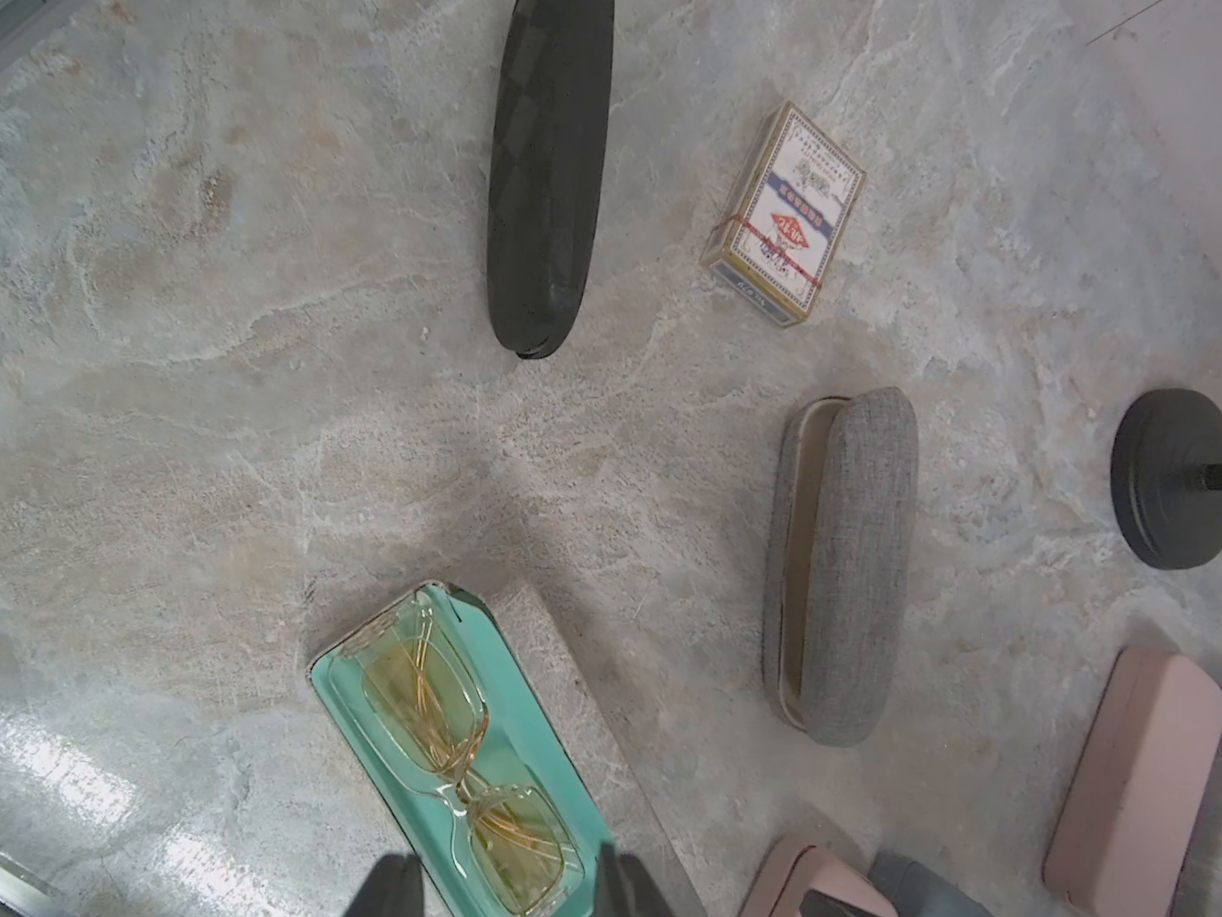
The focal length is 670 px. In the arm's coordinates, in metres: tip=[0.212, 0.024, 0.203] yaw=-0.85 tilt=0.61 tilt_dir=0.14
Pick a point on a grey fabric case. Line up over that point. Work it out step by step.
Grey fabric case: pixel (844, 564)
Going straight down, the gripper lands at: (345, 646)
Offset right in the image: about 0.219 m
Offset up in the image: about 0.027 m
Image right, in the arm's axes = (cos(yaw), sin(yaw)) = (cos(-0.85), sin(-0.85)) = (0.660, -0.751)
Image up, in the arm's axes = (-sin(yaw), cos(yaw)) = (0.751, 0.660)
Move = offset right * image right + offset up * image up = 0.219 * (0.660, -0.751) + 0.027 * (0.751, 0.660) = (0.165, -0.147) m
Goal = tip + move = (0.212, 0.024) + (0.165, -0.147) = (0.377, -0.123) m
Length of the move = sqrt(0.165^2 + (-0.147)^2) = 0.221 m
Lined up before the move (within 0.02 m)? 0.221 >= 0.02, so no
